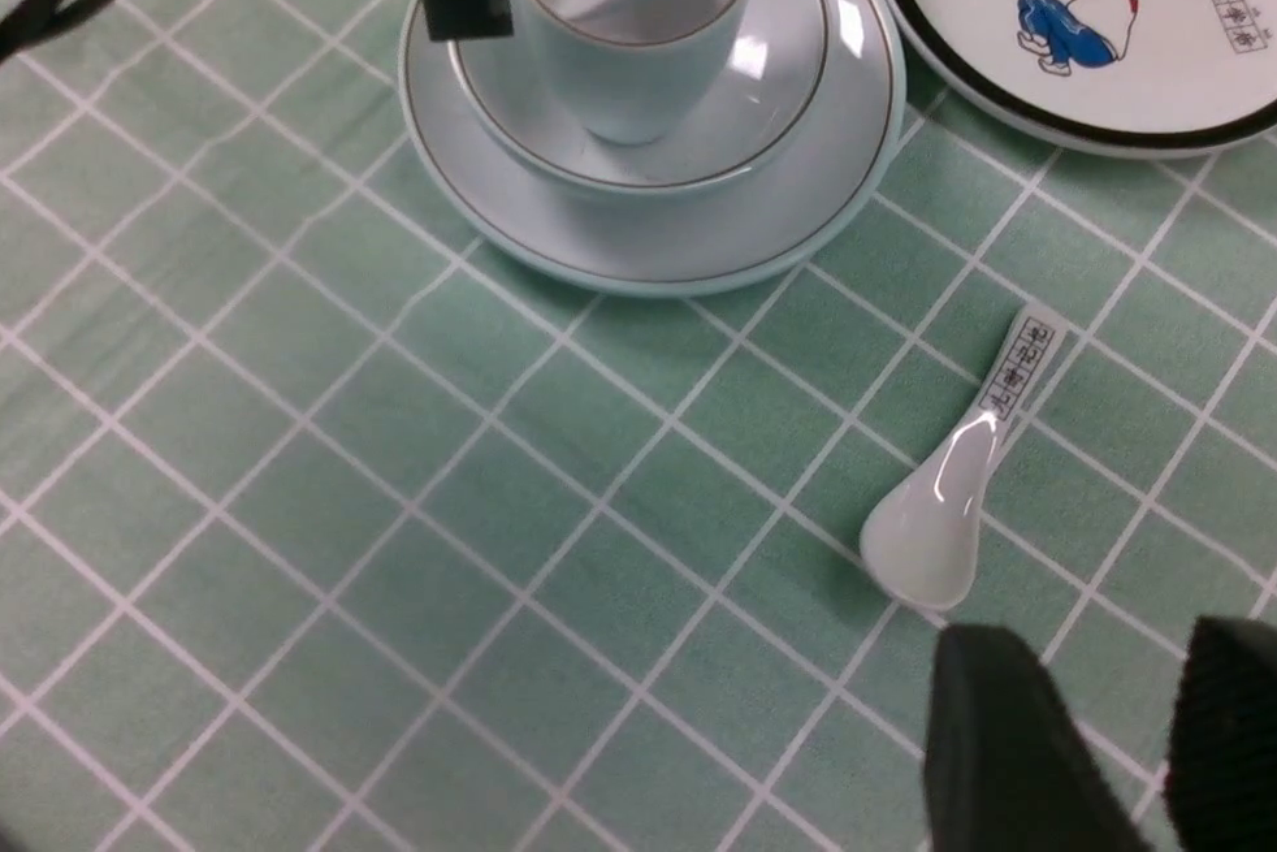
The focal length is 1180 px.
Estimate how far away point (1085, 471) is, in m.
0.406
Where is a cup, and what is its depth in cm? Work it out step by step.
Pixel: (632, 60)
Opposite edges: (529, 49), (741, 18)
Size in pixels = √((741 - 529)² + (49 - 18)²) = 214 px
Physical size ≈ 6.7 cm
Distance = focal length · physical size / size in pixels = 1180 · 6.7 / 214 = 36.9 cm
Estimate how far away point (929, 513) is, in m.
0.384
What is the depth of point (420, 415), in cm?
39.8
